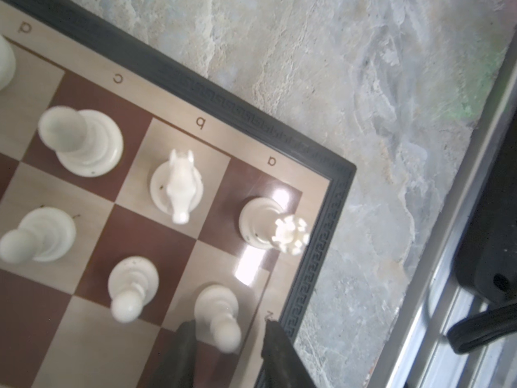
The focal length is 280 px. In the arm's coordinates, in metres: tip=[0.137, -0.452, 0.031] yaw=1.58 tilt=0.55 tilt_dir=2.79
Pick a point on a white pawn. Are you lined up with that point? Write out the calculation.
White pawn: at (217, 307)
Going straight down, the gripper lands at: (227, 337)
Gap right in the picture ≈ -0.002 m
Gap up in the picture ≈ 0.008 m
Picture right, in the arm's axes = (cos(yaw), sin(yaw)) = (cos(1.58), sin(1.58)) = (-0.009, 1.000)
Picture up, in the arm's axes = (-sin(yaw), cos(yaw)) = (-1.000, -0.009)
Move = gap right * picture right + gap up * picture up = -0.002 * (-0.009, 1.000) + 0.008 * (-1.000, -0.009) = (-0.008, -0.002) m
New position = tip + move = (0.137, -0.452) + (-0.008, -0.002) = (0.129, -0.454) m
Distance to move = sqrt((-0.008)^2 + (-0.002)^2) = 0.008 m
Lined up (within 0.02 m)? 0.008 < 0.02, so yes
